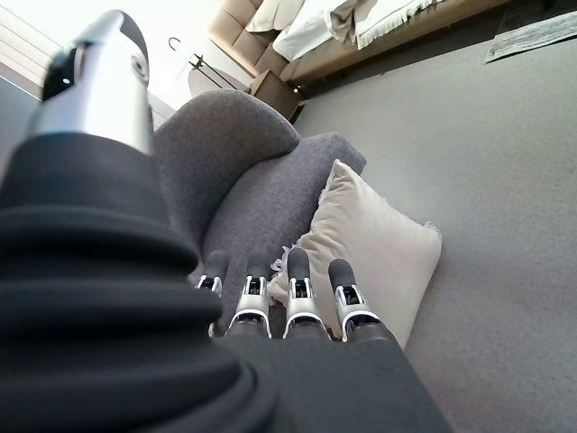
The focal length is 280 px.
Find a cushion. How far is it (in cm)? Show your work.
Location: (391, 252)
Edge pixels: (306, 233), (425, 289)
Span in the image = √((425 - 306)² + (289 - 233)²) = 132 px
Actual span ≈ 33.9 cm
Distance = focal length × actual span / span in the image = 280 × 33.9 / 132 = 71.9 cm
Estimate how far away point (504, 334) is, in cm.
62.8
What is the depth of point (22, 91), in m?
1.11
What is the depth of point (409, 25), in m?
1.23
